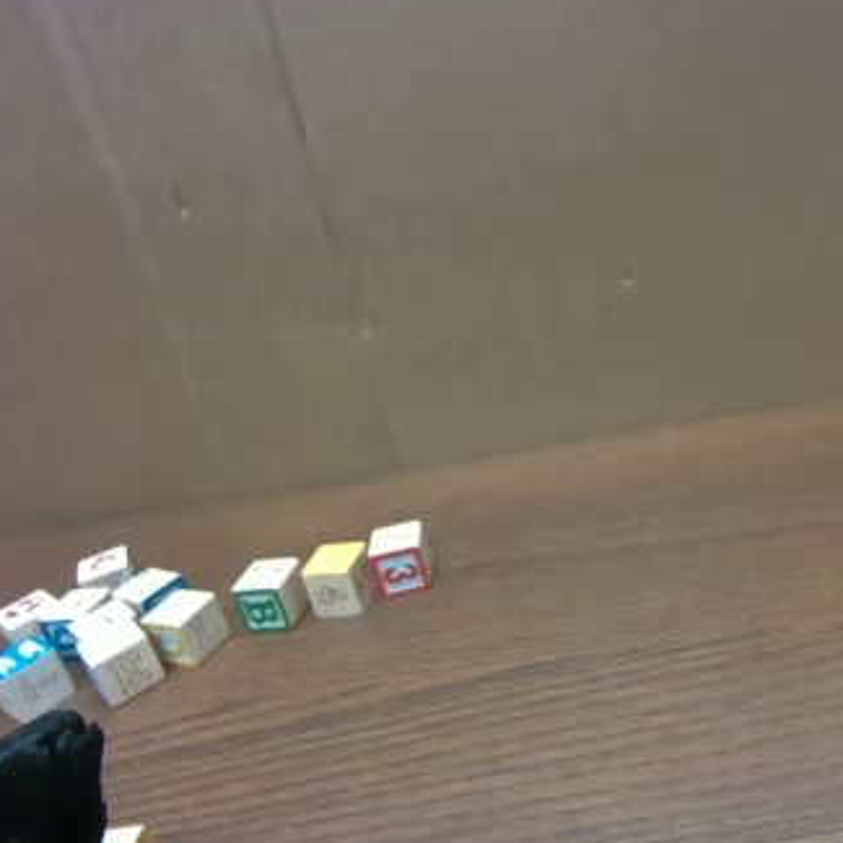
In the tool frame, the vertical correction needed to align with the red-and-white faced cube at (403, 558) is 0.184 meters down.
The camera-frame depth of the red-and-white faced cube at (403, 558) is 0.480 meters.
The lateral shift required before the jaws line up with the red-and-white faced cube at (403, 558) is 0.085 meters left.
